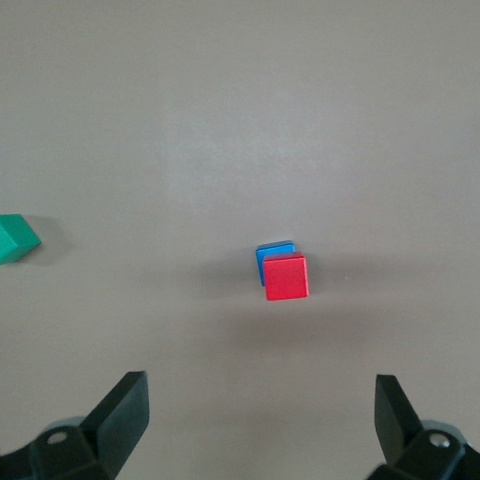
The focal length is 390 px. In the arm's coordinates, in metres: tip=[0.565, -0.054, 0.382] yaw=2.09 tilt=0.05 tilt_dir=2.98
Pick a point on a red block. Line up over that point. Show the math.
Red block: pixel (286, 277)
Spot straight below the gripper: (270, 275)
Gap right in the picture: about 0.018 m
Gap up in the picture: about -0.003 m
Picture right, in the arm's axes = (cos(yaw), sin(yaw)) = (cos(2.09), sin(2.09)) = (-0.496, 0.868)
Picture up, in the arm's axes = (-sin(yaw), cos(yaw)) = (-0.868, -0.496)
Move = gap right * picture right + gap up * picture up = 0.018 * (-0.496, 0.868) + (-0.003) * (-0.868, -0.496) = (-0.006, 0.017) m
Goal = tip + move = (0.565, -0.054) + (-0.006, 0.017) = (0.559, -0.037) m
Length of the move = sqrt((-0.006)^2 + 0.017^2) = 0.018 m
Lined up before the move (within 0.02 m)? 0.018 < 0.02, so yes
